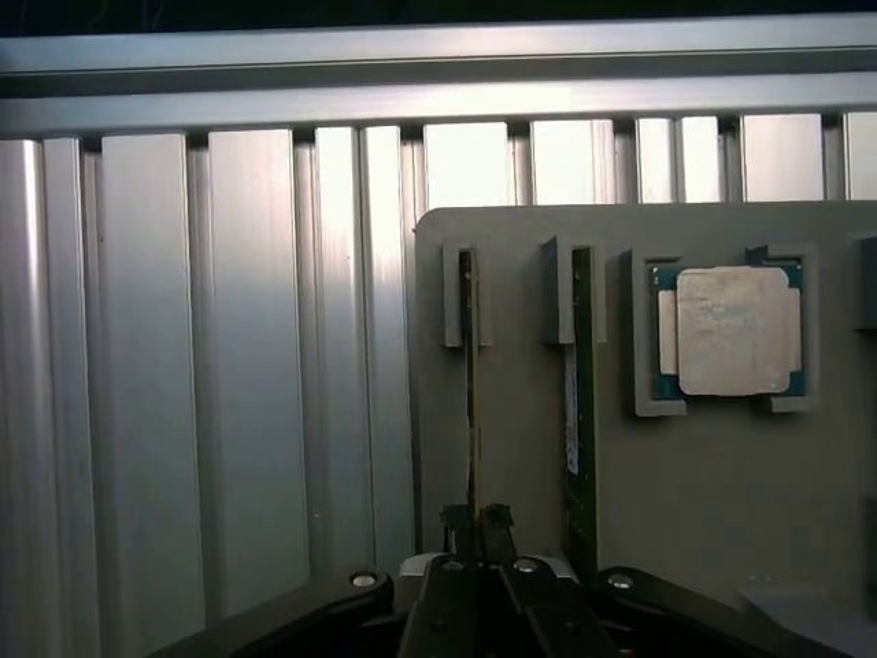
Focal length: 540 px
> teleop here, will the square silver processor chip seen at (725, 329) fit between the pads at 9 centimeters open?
yes
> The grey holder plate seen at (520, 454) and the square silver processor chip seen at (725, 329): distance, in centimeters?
roughly 8.2 centimeters
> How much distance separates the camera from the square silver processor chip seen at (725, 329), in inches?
Close to 7.1 inches.
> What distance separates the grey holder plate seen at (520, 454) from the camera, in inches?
About 7.6 inches.
